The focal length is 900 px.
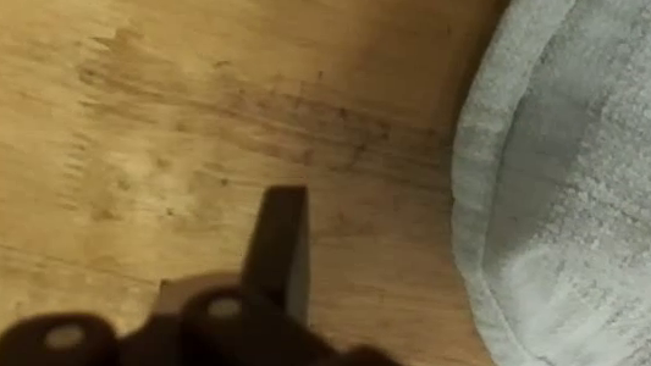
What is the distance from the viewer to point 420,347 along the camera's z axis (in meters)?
0.276

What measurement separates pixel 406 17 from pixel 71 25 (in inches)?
3.50

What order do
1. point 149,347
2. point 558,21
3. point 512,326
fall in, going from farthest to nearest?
point 512,326 > point 558,21 > point 149,347

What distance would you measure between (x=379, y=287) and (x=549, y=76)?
80 mm

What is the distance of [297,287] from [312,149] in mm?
119

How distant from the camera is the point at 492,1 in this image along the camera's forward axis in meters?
0.232

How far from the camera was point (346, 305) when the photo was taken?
10.68 inches

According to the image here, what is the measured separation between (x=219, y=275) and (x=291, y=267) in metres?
0.141

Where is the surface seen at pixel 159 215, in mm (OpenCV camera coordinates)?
(-47, 9, 261)

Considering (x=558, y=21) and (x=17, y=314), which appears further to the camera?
(x=17, y=314)

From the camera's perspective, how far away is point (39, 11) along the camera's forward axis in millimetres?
239

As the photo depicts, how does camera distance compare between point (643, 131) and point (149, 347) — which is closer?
point (149, 347)

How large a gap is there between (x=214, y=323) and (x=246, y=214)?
146 millimetres

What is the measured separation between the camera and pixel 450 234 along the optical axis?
261 millimetres

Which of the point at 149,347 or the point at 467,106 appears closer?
the point at 149,347

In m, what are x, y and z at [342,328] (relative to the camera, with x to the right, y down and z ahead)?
(0.005, 0.043, 0.275)

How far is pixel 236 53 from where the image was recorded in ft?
0.790

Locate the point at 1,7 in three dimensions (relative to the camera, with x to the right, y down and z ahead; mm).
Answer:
(-85, -46, 239)

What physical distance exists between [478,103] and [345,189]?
46 millimetres

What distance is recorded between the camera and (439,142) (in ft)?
0.817

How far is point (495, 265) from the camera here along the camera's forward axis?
0.241 metres

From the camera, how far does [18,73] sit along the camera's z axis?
0.246m

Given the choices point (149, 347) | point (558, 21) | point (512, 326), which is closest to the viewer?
point (149, 347)
